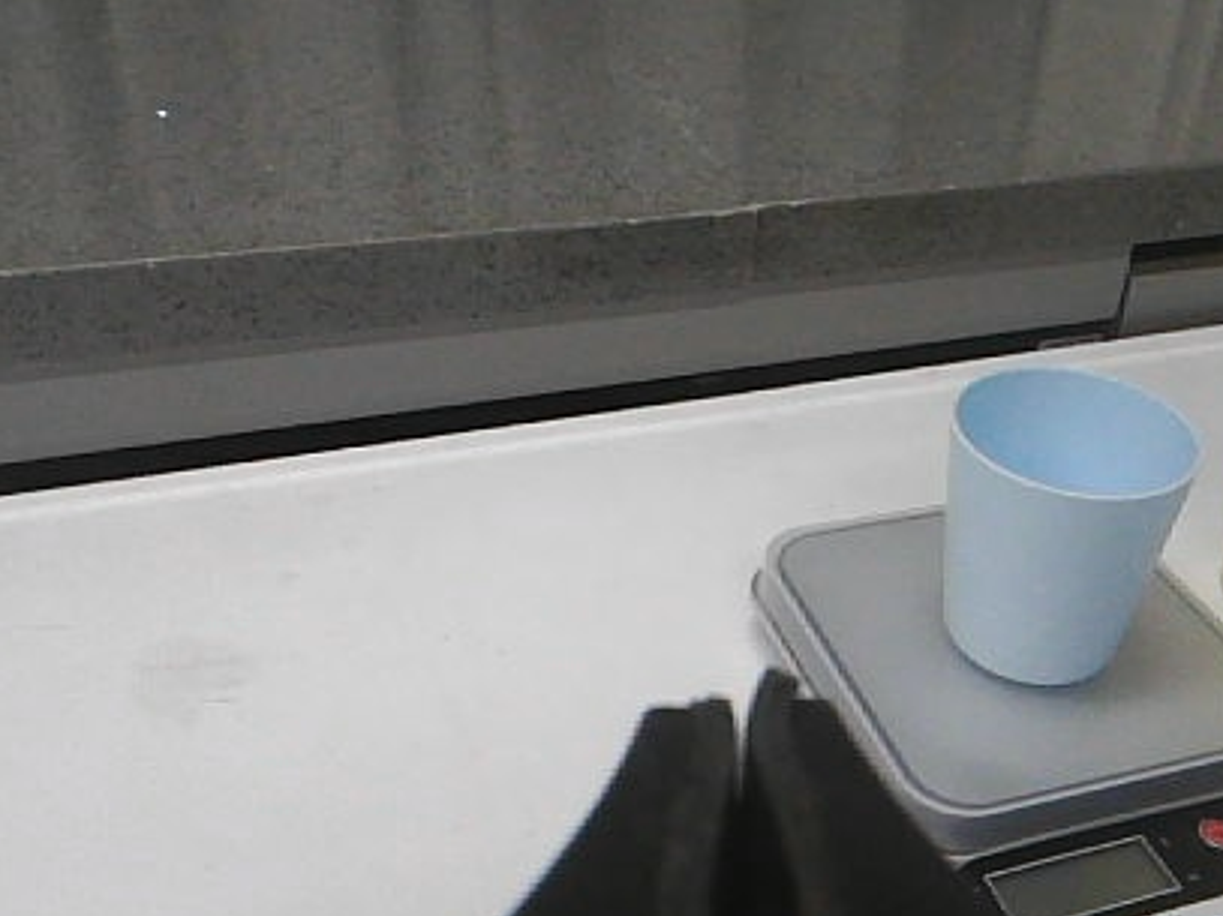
Can you see the scale? Yes or no? yes
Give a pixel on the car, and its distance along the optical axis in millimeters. not in the image
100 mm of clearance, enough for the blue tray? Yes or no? not in frame
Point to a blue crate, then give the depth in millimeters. not in frame
Find the cup. Give the pixel, then the depth in millimeters. 1065,530, 429 mm
